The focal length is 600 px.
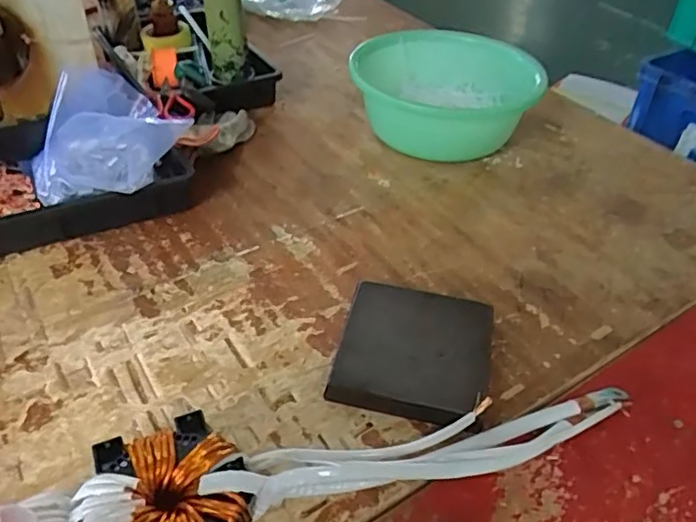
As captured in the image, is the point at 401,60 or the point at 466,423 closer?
the point at 466,423

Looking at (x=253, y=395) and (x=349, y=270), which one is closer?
(x=253, y=395)

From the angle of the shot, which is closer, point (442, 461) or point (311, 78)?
point (442, 461)

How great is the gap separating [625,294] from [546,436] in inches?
10.51

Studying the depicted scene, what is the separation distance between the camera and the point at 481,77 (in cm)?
111.8

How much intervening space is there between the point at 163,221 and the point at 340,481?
493 millimetres

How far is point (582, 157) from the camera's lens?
1.046 meters

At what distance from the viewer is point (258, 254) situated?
0.818m

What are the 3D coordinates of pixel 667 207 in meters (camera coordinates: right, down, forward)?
(0.496, -0.083, 0.938)

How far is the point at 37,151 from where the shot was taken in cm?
93.8

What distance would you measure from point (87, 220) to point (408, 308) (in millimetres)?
461

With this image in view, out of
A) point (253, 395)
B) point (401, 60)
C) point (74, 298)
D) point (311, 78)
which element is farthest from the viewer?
point (311, 78)

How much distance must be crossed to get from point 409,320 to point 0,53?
0.918 m

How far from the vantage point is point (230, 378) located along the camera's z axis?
0.658m

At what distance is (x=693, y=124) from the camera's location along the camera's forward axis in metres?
1.378

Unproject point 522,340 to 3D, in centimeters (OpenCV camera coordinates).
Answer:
(20.7, 9.5, 71.9)

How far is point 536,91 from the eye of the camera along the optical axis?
93.9 cm

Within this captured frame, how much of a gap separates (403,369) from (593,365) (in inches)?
9.01

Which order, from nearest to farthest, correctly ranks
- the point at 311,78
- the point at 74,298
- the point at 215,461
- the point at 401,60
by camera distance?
1. the point at 215,461
2. the point at 74,298
3. the point at 401,60
4. the point at 311,78

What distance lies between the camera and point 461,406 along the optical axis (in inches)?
23.72

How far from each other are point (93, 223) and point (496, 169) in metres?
0.632

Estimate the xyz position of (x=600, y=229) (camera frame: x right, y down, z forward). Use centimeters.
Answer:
(37.4, -4.7, 89.6)

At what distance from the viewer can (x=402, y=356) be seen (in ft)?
2.136
